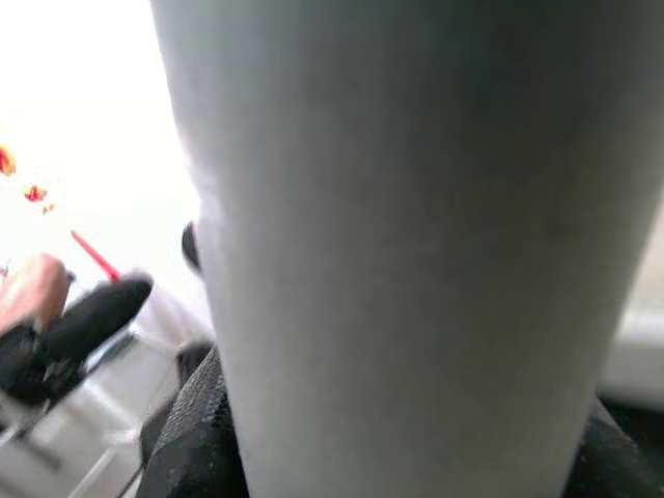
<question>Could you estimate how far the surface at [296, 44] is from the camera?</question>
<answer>About 4.6cm.</answer>
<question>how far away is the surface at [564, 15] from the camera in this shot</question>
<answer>About 4.5cm.</answer>
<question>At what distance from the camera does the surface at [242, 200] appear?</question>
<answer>I'd estimate 5.3cm.</answer>
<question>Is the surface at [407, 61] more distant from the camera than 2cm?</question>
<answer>yep</answer>
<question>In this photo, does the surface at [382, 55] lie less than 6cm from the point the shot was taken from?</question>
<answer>yep</answer>
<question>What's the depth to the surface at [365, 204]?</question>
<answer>4.9cm.</answer>
